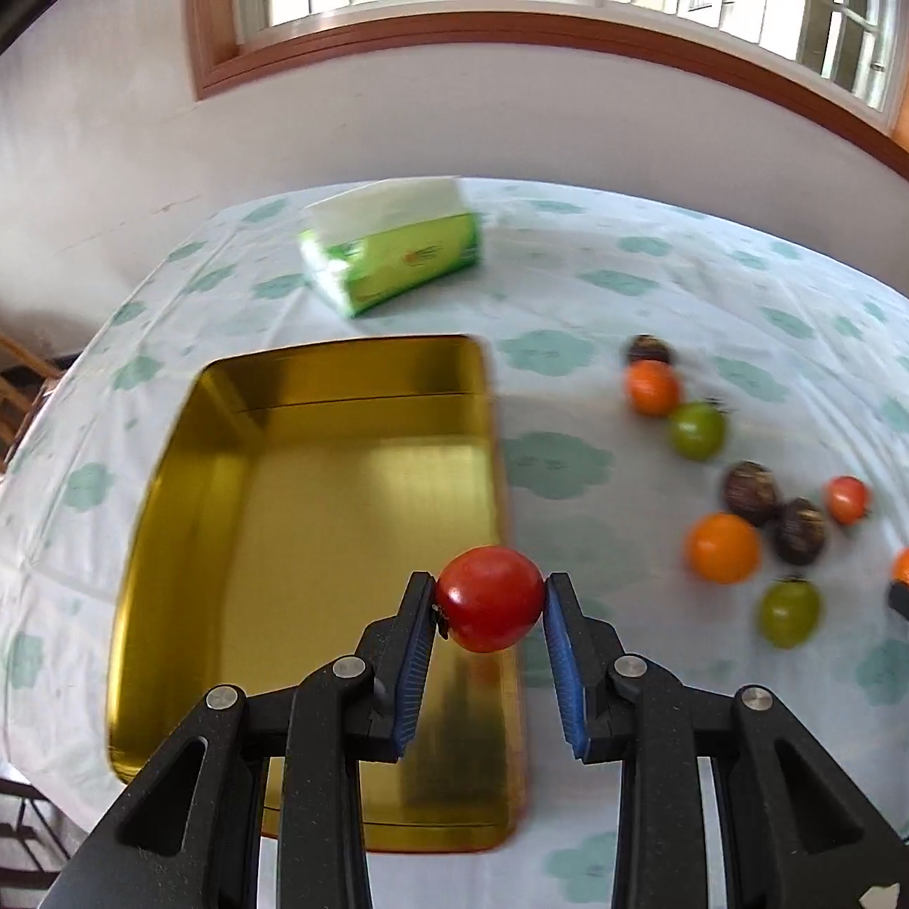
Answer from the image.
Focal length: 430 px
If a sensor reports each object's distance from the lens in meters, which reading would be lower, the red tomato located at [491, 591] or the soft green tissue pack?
The red tomato.
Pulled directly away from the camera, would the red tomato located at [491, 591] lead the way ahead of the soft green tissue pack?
No.
